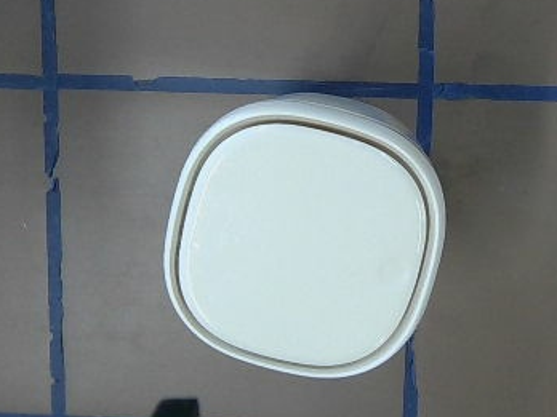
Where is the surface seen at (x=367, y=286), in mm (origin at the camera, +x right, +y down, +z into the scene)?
(42, 37, 353)

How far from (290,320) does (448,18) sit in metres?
0.212

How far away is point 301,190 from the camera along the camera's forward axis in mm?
344

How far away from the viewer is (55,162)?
506 millimetres

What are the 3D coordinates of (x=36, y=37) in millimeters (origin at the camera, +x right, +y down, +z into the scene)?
(-154, -110, 487)

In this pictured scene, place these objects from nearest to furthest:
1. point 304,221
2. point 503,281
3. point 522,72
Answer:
point 304,221 → point 522,72 → point 503,281

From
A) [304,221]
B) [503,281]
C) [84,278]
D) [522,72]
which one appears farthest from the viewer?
[84,278]

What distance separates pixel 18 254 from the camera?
52.7 centimetres

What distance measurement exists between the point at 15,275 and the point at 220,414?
6.60 inches

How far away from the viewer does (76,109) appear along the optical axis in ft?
1.625

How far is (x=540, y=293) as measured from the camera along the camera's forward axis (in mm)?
475

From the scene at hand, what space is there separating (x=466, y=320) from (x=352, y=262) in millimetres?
170

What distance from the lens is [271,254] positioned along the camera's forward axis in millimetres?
355

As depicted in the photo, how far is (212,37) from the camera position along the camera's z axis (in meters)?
0.469

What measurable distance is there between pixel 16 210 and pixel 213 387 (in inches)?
6.99

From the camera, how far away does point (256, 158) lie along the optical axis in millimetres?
342

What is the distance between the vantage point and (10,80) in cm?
49.7

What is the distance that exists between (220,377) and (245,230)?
0.203 metres

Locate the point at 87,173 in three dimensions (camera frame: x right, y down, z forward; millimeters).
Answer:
(-124, -24, 505)

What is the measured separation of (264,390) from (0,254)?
0.200 metres

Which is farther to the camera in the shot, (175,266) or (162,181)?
(162,181)

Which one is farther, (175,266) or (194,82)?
(194,82)

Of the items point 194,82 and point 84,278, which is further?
point 84,278
